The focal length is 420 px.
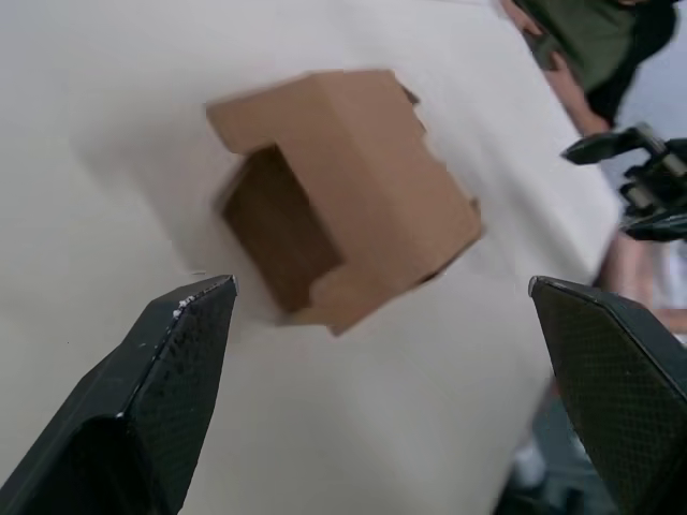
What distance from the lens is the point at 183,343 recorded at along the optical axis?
6.9 centimetres

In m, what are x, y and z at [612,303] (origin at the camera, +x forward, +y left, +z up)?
(0.075, -0.049, -0.009)

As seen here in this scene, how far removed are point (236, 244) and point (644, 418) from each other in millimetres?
161

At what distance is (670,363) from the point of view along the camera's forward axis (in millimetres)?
61

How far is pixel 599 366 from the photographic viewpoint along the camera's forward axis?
0.074 meters

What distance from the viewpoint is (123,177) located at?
173 mm

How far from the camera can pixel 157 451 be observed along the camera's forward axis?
6.1 cm

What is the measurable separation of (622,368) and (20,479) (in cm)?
8.7

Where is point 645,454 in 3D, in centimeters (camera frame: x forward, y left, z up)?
(6.2, -4.6, -3.0)

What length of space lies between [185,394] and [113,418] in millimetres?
17

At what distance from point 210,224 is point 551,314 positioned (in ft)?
0.467

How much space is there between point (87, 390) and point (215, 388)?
3.2cm

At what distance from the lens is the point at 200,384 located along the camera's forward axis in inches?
3.05

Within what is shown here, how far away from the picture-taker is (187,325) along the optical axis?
70 millimetres

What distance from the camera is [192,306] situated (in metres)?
0.073

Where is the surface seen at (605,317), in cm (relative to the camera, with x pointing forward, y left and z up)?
(7.2, -4.6, -1.1)

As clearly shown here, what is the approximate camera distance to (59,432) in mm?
53
